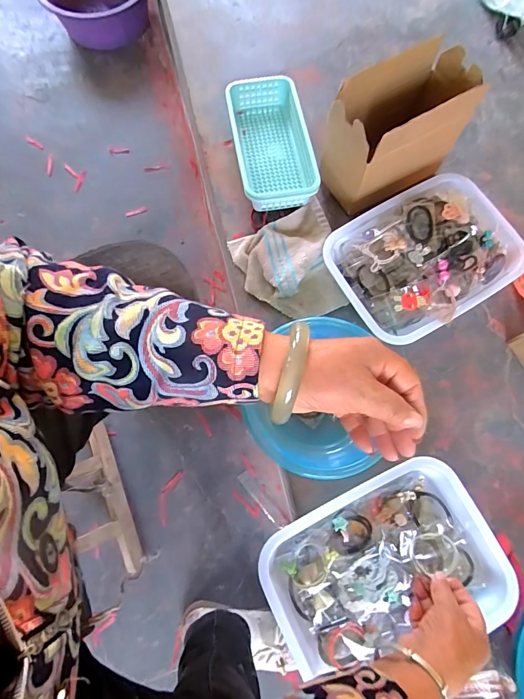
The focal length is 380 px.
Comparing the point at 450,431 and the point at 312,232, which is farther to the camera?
the point at 312,232

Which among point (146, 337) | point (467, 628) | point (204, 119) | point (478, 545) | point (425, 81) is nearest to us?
point (146, 337)

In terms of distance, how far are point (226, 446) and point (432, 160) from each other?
644 millimetres

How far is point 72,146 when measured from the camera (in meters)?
0.978

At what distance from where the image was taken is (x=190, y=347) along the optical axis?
0.257 metres

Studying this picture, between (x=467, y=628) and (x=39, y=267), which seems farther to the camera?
(x=467, y=628)

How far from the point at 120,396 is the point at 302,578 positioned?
37.9 centimetres

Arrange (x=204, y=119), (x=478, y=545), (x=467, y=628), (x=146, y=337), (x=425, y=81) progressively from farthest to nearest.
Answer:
(x=204, y=119)
(x=425, y=81)
(x=478, y=545)
(x=467, y=628)
(x=146, y=337)

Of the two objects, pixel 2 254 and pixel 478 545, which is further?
pixel 478 545

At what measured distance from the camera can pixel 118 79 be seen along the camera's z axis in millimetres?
979

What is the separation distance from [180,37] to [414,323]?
745mm

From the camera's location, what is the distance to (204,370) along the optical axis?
25.7 centimetres

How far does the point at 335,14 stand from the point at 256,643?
1206 mm

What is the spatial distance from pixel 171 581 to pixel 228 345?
0.634 meters

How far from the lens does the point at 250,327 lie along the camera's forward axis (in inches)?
10.47

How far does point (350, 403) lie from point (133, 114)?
1010 millimetres

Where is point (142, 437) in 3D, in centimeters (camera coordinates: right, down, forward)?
(-24.1, 17.8, 76.8)

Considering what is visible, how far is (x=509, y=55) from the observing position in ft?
2.617

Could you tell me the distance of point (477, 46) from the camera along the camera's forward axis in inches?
31.22

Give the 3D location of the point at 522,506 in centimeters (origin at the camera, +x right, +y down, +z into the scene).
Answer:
(39.2, 23.7, 57.5)

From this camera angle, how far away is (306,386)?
0.251 meters

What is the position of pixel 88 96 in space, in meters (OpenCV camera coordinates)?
(-0.450, -0.655, 0.989)

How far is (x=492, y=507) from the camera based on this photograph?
1.868 feet
